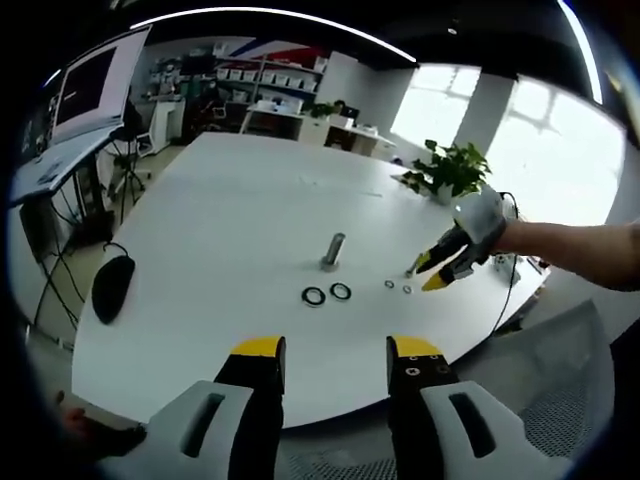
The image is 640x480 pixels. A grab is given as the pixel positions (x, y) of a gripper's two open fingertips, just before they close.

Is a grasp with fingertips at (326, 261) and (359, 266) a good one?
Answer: No

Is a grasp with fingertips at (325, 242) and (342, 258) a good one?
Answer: Yes

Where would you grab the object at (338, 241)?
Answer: [[324, 243], [344, 257]]

